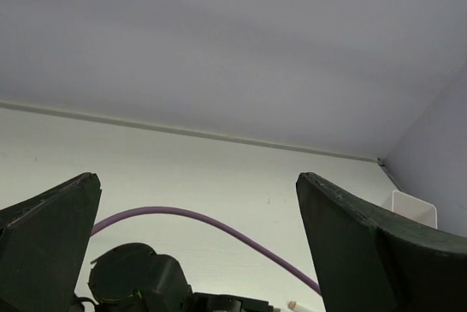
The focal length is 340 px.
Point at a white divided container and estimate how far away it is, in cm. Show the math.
Position in the image: (404, 205)
Edges: (387, 198), (436, 217)
Apparent span = √((436 - 387)² + (217 - 198)²) = 53 px
Real span ≈ 10.3 cm
Distance from the camera = focal length · real span / apparent span = 340 · 10.3 / 53 = 66.1 cm
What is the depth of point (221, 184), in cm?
71.2
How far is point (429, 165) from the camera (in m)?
0.929
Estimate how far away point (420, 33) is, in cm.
79.5
